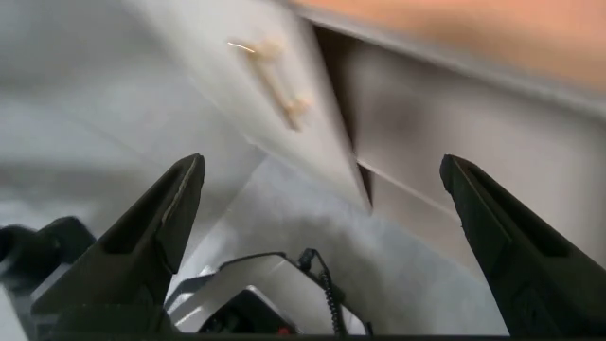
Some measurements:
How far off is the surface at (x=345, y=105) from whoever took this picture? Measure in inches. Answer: 17.7 in
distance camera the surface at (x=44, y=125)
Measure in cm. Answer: 57.2 cm
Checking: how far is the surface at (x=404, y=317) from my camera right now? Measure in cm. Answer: 74.7 cm
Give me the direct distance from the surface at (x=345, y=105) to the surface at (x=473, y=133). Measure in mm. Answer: 171 mm
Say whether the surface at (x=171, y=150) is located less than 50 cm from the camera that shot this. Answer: nope
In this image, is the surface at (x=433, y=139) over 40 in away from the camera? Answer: nope
